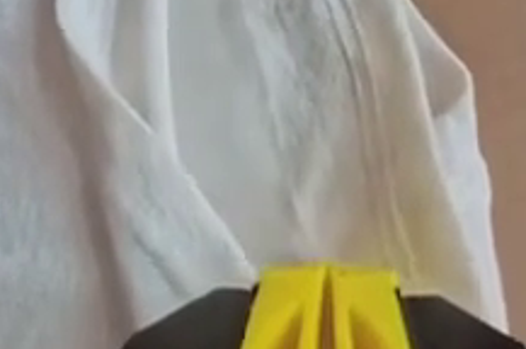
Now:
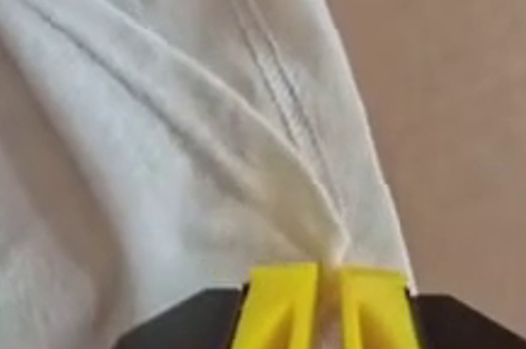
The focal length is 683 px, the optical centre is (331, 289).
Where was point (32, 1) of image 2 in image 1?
[164, 182]
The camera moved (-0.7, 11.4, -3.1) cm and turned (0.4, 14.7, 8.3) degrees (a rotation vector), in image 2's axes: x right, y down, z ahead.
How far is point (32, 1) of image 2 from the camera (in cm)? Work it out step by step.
In image 1: (164, 182)
Lens distortion: too large to triangulate
Estimated depth ≈ 30.5 cm
